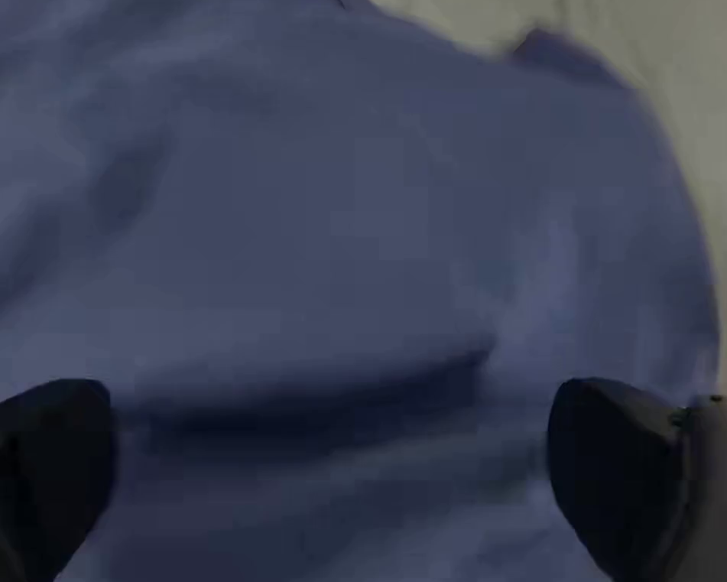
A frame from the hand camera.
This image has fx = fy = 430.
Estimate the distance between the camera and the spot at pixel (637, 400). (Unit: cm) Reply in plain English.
It's roughly 8.0 centimeters from the lens.
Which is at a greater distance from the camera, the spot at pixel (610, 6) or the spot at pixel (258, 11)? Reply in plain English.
The spot at pixel (610, 6), by depth.
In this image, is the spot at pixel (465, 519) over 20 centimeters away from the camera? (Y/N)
N
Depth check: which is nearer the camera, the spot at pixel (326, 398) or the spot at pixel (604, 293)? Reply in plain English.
The spot at pixel (326, 398), by the look of it.
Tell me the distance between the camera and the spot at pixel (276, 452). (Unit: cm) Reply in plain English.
It's roughly 11.7 centimeters from the lens.
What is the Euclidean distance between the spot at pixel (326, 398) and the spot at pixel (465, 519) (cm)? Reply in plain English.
Best guess: 5.4 centimeters.
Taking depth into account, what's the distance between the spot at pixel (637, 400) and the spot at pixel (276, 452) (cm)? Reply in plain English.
It comes to 9.1 centimeters.
